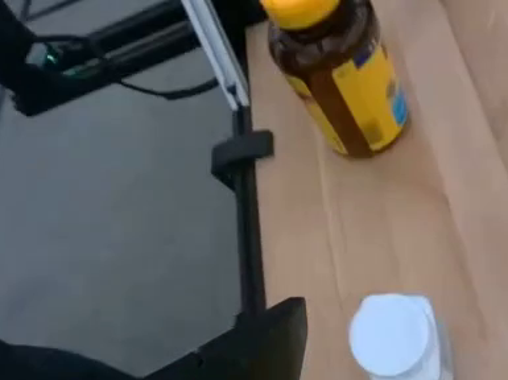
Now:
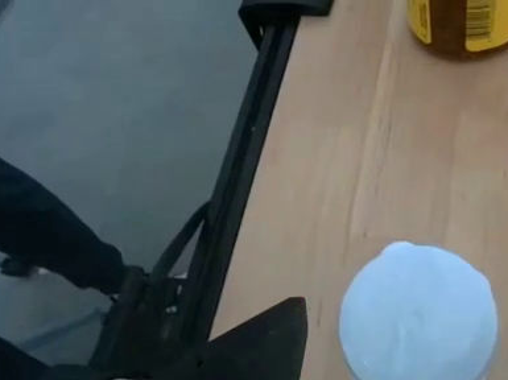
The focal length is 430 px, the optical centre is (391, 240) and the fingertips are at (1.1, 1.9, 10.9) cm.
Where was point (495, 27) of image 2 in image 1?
[384, 131]
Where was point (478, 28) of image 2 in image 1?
[374, 137]
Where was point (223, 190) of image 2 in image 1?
[246, 300]
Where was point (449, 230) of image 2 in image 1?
[402, 273]
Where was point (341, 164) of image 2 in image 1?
[318, 253]
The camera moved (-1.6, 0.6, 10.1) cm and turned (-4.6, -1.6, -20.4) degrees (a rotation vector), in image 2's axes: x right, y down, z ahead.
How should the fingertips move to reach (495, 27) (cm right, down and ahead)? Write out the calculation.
In image 1: (384, 131)
Lens distortion: small
Without the rotation = (384, 131) rotated by (4.6, 1.6, 20.4) degrees = (441, 101)
Shift in y = 101 - 27 = 74 px
Pixels from centre = 101 - 240 = -139 px
Depth = (focal length * move down - pixels from centre * move ahead) / shift = (430 * 0.6 - (-139) * 10.1) / 74 = (258 - (-1403.9)) / 74 = 1661.9 / 74 = 22.5 cm
Right of the camera = (x - centre x) * depth / focal length = (495 - 391) * 22.5 / 430 = 5.4 cm
Down from the camera = (y - centre y) * depth / focal length = (27 - 240) * 22.5 / 430 = -11.1 cm
From the fingertips = (right, down, depth) - fingertips = (5.4, -11.1, 22.5) - (1.1, 1.9, 10.9) = (4.3, -13.0, 11.6) cm
If I closed now, would that point be between the fingertips? no
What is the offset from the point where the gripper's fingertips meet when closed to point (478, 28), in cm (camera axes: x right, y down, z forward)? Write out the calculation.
In image 1: (374, 137)
Lens distortion: small
Without the rotation = (374, 137) rotated by (4.6, 1.6, 20.4) degrees = (430, 103)
Shift in y = 103 - 28 = 75 px
Pixels from centre = 103 - 240 = -137 px
Depth = (focal length * move down - pixels from centre * move ahead) / shift = (430 * 0.6 - (-137) * 10.1) / 75 = (258 - (-1383.7)) / 75 = 1641.7 / 75 = 21.9 cm
Right of the camera = (x - centre x) * depth / focal length = (478 - 391) * 21.9 / 430 = 4.4 cm
Down from the camera = (y - centre y) * depth / focal length = (28 - 240) * 21.9 / 430 = -10.8 cm
From the fingertips = (right, down, depth) - fingertips = (4.4, -10.8, 21.9) - (1.1, 1.9, 10.9) = (3.3, -12.7, 11.0) cm
If I closed now, would that point be between the fingertips? no
